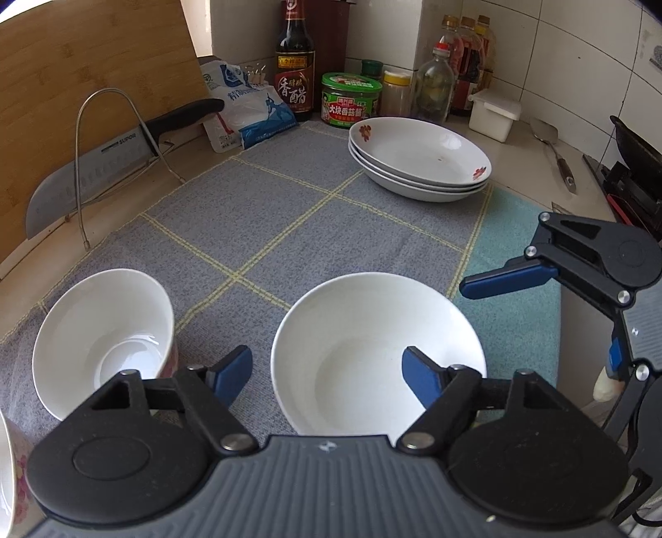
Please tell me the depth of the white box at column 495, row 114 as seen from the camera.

That's 49.3 centimeters.

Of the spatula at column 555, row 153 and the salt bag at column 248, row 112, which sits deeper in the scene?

I'd go with the spatula.

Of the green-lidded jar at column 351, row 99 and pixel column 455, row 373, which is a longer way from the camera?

The farther one is the green-lidded jar at column 351, row 99.

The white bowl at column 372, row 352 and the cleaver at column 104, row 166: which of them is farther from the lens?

Probably the cleaver.

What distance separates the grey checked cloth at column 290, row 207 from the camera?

The depth is 31.5 centimeters.

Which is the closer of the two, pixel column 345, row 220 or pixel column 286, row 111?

Pixel column 345, row 220 sits closer.

